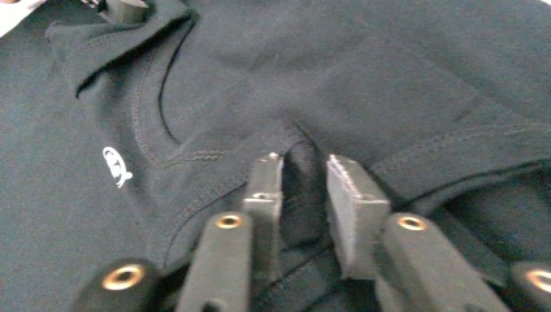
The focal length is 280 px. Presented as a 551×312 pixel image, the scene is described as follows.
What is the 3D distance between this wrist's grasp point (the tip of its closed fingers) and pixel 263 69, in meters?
0.05

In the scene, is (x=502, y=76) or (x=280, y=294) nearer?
(x=280, y=294)

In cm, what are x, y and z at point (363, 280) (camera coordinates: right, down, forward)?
(2.6, 3.6, 8.3)

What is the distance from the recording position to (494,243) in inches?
2.99

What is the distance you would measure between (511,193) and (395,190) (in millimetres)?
31

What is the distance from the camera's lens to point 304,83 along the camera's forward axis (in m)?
0.11

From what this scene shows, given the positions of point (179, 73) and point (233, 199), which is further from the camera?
point (179, 73)

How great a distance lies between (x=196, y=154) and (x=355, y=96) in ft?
0.20

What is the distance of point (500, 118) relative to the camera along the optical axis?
81 millimetres

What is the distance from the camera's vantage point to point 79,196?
0.462 ft

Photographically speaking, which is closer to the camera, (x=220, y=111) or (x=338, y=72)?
(x=338, y=72)

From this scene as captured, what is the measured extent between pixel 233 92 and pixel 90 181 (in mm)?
88

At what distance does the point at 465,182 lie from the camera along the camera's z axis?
0.236ft

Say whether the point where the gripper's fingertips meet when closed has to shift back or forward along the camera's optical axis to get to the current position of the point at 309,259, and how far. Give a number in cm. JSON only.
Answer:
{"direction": "back", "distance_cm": 2.9}

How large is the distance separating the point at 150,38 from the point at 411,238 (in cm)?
16.5

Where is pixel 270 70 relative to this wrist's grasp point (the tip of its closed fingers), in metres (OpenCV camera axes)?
(-0.011, -0.043, 0.008)

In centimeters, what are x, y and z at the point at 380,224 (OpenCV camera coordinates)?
(2.5, 1.6, 6.8)

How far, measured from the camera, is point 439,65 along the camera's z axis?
0.311 ft

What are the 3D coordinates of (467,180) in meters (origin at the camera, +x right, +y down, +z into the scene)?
(0.049, 0.006, 0.072)

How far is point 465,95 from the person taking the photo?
0.09m

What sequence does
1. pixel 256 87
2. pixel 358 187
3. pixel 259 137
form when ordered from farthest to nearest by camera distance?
pixel 256 87, pixel 259 137, pixel 358 187

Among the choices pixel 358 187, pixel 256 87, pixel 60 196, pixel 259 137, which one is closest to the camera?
pixel 358 187

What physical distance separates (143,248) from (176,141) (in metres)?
0.05

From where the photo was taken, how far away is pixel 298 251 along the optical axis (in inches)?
3.32

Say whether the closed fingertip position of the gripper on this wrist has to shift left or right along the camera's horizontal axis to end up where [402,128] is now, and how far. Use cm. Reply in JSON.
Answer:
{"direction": "right", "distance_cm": 3.0}

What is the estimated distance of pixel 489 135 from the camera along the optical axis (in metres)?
0.09

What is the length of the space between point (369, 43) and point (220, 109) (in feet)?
0.21
